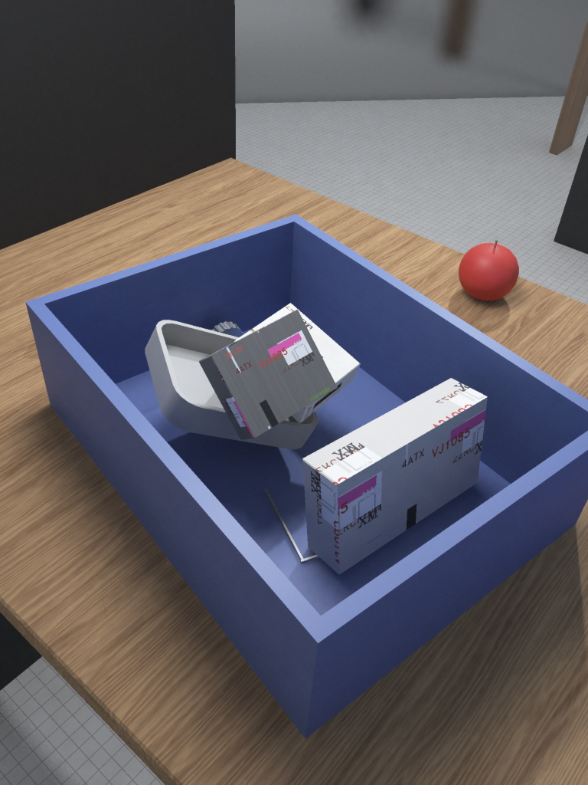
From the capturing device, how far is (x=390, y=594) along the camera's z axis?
0.41m

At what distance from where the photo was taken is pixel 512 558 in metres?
0.54

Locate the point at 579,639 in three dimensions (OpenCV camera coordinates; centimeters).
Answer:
(21.3, 18.4, 52.7)

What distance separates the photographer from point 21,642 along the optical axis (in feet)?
4.33

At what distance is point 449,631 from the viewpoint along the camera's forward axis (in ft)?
1.73

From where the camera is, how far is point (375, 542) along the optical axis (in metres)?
0.56

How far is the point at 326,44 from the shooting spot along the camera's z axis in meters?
3.68

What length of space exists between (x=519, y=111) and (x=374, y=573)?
392.0 cm

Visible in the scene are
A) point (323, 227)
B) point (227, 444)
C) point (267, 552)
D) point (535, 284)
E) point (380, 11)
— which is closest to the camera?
point (267, 552)

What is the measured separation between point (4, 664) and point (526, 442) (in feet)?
3.67

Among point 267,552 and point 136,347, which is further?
point 136,347

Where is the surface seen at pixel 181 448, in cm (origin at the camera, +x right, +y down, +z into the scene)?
(-10.4, 5.1, 65.3)

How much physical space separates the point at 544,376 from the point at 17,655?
1.16 m

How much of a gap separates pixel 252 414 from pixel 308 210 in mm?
573

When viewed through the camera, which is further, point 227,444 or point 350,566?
point 227,444

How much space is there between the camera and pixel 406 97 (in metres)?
3.95

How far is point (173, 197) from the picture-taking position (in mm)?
1042
